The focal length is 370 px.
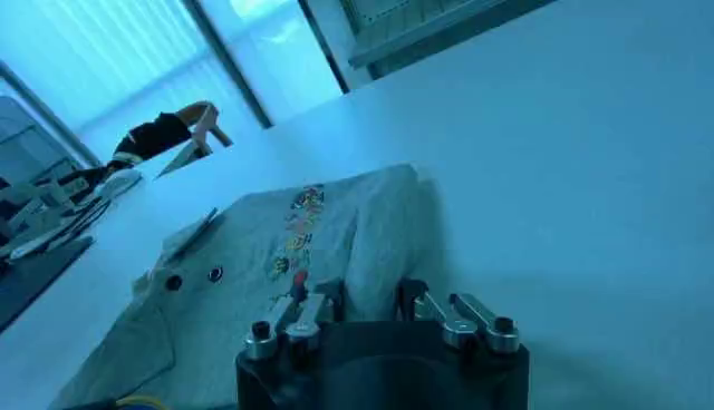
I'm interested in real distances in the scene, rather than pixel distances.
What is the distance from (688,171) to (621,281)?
3.33 inches

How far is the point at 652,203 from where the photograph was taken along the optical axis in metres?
0.195

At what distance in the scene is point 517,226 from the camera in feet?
0.731

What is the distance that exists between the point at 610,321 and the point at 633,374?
0.080 feet

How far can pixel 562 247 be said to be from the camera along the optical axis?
0.651 feet

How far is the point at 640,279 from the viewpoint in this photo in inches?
6.63

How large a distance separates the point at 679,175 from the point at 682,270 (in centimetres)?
6.7

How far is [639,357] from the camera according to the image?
146 mm

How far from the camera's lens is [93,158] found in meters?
1.883

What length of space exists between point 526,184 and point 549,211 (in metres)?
0.032

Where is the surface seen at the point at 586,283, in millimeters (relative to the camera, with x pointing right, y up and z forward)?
(109, -35, 178)

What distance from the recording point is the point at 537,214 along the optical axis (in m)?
0.223

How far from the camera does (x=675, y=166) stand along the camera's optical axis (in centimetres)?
20.6

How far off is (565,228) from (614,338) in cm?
6.9

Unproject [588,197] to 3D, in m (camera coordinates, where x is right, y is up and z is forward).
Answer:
(0.134, 0.009, 0.216)

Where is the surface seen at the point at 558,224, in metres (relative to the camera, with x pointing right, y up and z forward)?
(0.113, -0.007, 0.211)

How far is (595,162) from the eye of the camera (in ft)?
0.769
